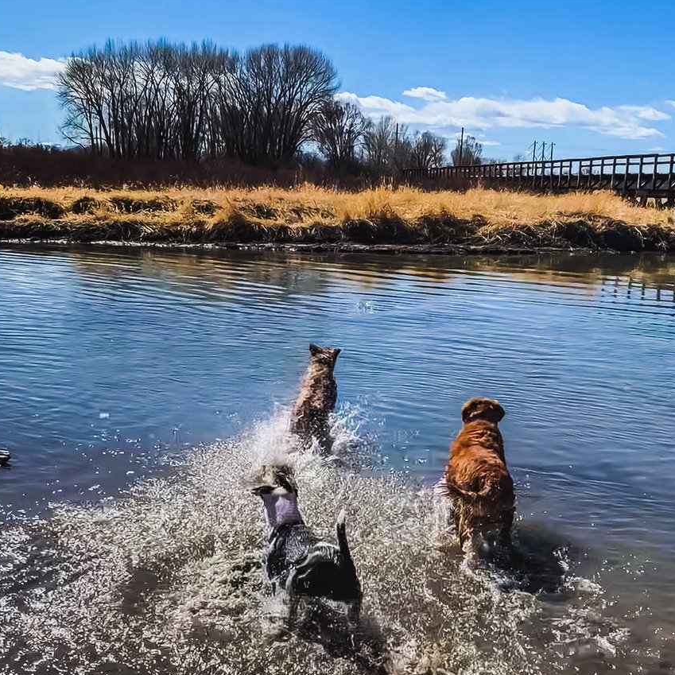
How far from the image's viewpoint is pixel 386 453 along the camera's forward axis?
542cm

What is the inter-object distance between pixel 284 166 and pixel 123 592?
5625 cm

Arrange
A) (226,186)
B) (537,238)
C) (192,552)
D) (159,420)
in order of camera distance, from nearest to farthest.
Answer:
(192,552) < (159,420) < (537,238) < (226,186)

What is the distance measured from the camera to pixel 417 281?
1534 centimetres

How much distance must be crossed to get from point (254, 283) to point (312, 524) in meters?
10.3

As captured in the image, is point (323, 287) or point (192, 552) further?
point (323, 287)

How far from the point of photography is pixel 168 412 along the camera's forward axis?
6.22 metres

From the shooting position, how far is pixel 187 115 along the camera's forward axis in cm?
5576

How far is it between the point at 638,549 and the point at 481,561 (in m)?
0.98

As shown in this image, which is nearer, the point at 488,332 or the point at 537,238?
the point at 488,332

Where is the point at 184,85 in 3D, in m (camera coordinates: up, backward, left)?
(20.31, -55.44, 12.30)

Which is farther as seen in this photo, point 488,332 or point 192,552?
point 488,332

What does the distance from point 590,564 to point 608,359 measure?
199 inches

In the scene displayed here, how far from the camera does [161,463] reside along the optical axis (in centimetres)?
509

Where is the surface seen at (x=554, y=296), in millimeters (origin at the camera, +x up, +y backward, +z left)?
(810, -13444, -4325)

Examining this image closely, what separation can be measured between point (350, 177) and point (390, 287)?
114 feet

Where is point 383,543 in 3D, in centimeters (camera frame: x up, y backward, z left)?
(-117, -402, -27)

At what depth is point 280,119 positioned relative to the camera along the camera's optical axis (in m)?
58.6

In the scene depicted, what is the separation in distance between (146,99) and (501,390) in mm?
54311

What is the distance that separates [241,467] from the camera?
504cm

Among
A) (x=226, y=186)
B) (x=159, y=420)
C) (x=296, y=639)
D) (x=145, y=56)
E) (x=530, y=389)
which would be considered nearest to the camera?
(x=296, y=639)

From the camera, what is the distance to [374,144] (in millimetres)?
72827

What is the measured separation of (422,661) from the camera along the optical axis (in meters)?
3.00
